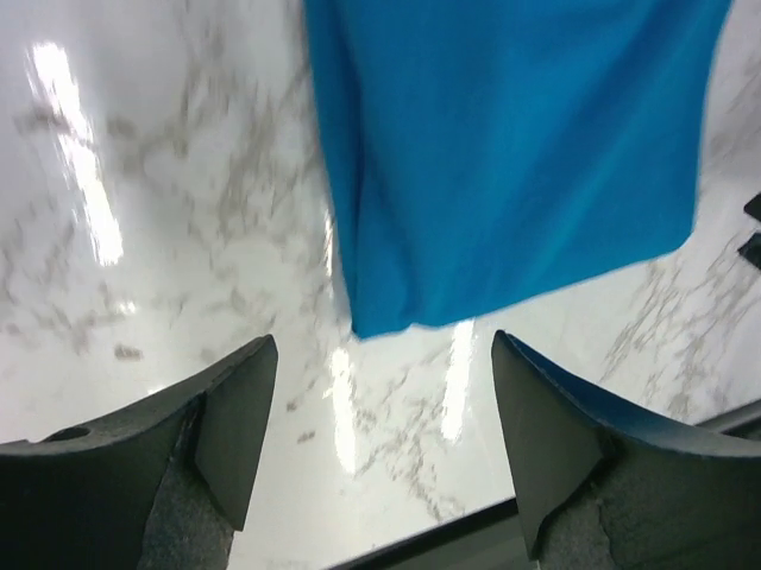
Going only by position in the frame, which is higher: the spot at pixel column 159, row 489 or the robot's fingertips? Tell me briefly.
In the frame, the robot's fingertips appear higher than the spot at pixel column 159, row 489.

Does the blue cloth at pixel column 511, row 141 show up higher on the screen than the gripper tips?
Yes.

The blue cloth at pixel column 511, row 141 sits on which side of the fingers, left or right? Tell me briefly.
The blue cloth at pixel column 511, row 141 lies to the gripper's right.

